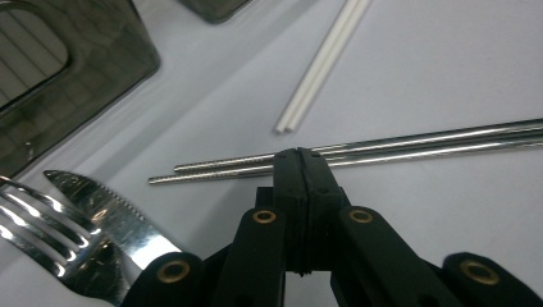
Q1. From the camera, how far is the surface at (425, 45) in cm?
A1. ~15.7 cm.

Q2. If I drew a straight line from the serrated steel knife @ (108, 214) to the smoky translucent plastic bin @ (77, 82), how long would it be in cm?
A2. ~5.9 cm.

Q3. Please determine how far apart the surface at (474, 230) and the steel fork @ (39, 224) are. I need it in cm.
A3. ~18.9 cm.

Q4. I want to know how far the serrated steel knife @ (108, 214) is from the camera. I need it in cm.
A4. ~12.0 cm.

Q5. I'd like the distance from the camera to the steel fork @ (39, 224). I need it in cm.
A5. ~12.0 cm.

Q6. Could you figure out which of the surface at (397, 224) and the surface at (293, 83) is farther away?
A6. The surface at (293, 83).

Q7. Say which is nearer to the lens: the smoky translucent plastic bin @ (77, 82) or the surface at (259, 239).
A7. The surface at (259, 239).

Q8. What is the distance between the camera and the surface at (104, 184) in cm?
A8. ~12.7 cm.

